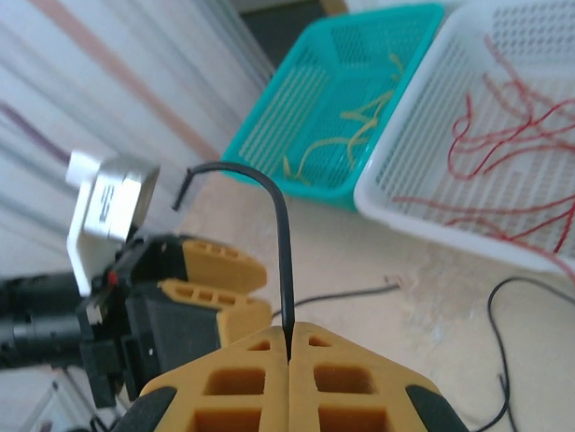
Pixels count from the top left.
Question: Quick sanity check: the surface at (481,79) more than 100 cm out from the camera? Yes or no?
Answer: No.

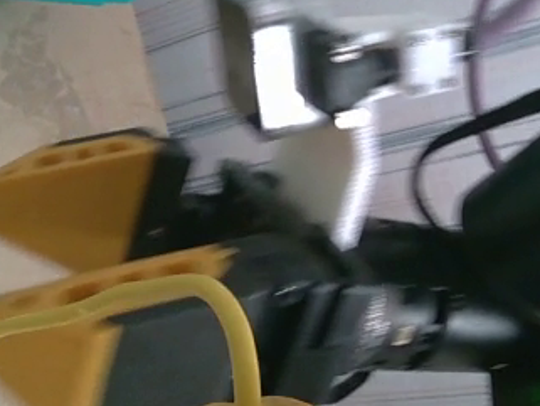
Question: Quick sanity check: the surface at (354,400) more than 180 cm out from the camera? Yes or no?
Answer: No.

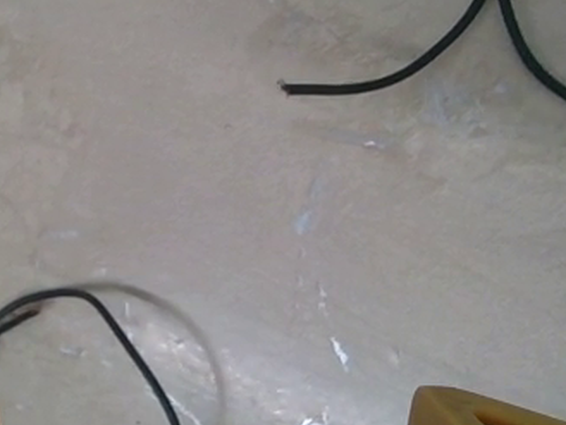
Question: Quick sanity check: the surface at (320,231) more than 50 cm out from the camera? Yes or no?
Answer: No.

